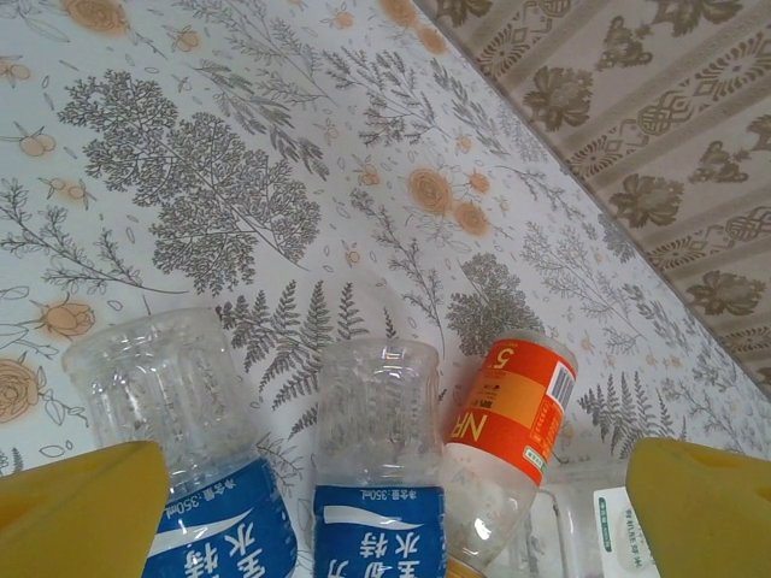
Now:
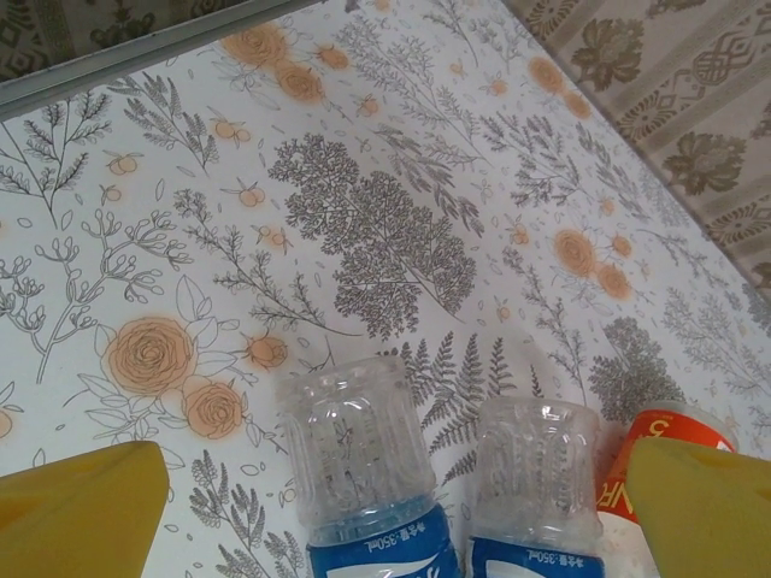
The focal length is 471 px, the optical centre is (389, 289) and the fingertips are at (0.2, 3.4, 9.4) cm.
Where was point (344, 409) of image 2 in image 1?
[143, 369]
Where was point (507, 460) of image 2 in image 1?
[345, 405]
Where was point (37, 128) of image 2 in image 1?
out of view
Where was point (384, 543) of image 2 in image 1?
[185, 507]
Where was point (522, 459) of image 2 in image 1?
[360, 402]
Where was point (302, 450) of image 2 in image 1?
[100, 420]
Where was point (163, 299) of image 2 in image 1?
out of view
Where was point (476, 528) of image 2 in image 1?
[319, 476]
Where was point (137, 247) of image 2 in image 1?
out of view
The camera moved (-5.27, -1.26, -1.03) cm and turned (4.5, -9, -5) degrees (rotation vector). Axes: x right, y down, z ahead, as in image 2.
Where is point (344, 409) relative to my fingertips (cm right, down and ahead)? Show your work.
In image 1: (143, 369)
Lens distortion: small
With the camera's turn undone = (143, 369) rotated by (-4.5, 9, 5) degrees = (221, 383)
Parallax in x = 221 − 344 = -123 px
Pixels from centre = 221 − 389 = -168 px
Depth = (focal length × move right − pixels from centre × move ahead) / parallax = (471 × (-5.27) − (-168) × (-1.03)) / (-123) = (-2482.17 − 173.04) / (-123) = -2655.21 / (-123) = 21.6 cm
Right of the camera = (x − centre x) × depth / focal length = (344 − 389) × 21.6 / 471 = -2.1 cm
Down from the camera = (y − centre y) × depth / focal length = (409 − 289) × 21.6 / 471 = 5.5 cm
Offset = (right, down, depth) − fingertips = (-2.1, 5.5, 21.6) − (0.2, 3.4, 9.4) = (-2.3, 2.1, 12.2) cm
If I closed now, would that point be between the fingertips? no
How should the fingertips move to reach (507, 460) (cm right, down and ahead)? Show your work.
In image 1: (345, 405)
Lens distortion: small
With the camera's turn undone = (345, 405) rotated by (-4.5, 9, 5) degrees = (407, 443)
Parallax in x = 407 − 507 = -100 px
Pixels from centre = 407 − 389 = 18 px
Depth = (focal length × move right − pixels from centre × move ahead) / parallax = (471 × (-5.27) − 18 × (-1.03)) / (-100) = (-2482.17 − (-18.54)) / (-100) = -2463.63 / (-100) = 24.6 cm
Right of the camera = (x − centre x) × depth / focal length = (507 − 389) × 24.6 / 471 = 6.2 cm
Down from the camera = (y − centre y) × depth / focal length = (460 − 289) × 24.6 / 471 = 8.9 cm
Offset = (right, down, depth) − fingertips = (6.2, 8.9, 24.6) − (0.2, 3.4, 9.4) = (6.0, 5.5, 15.2) cm
If I closed now, would that point be between the fingertips? no
